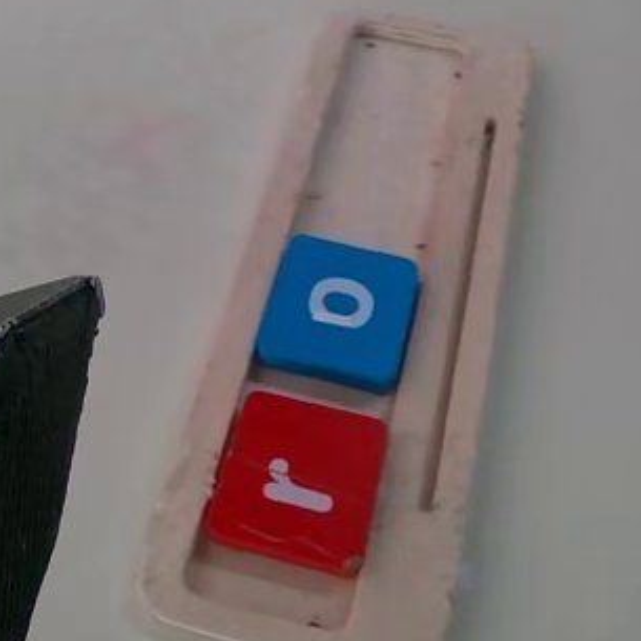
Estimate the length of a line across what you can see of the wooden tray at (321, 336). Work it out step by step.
Real size ≈ 5.9 cm
Edge pixels: (223, 316), (486, 372)
Size in the image = sqrt((486 - 223)^2 + (372 - 316)^2) = 269 px
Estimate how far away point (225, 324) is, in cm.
18.7
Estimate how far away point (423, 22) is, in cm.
23.7
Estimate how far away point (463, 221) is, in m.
0.202
